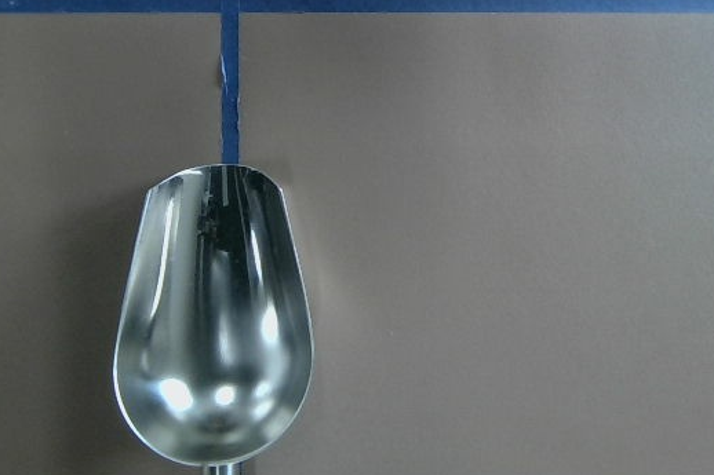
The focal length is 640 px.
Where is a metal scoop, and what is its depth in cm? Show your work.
Location: (212, 318)
Edges: (120, 315), (309, 315)
Apparent size = 309 - 120 = 189 px
Actual size ≈ 9.5 cm
Distance = focal length · actual size / apparent size = 640 · 9.5 / 189 = 32.2 cm
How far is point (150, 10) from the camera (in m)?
0.35
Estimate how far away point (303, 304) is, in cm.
33.4
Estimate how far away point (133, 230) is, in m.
0.35
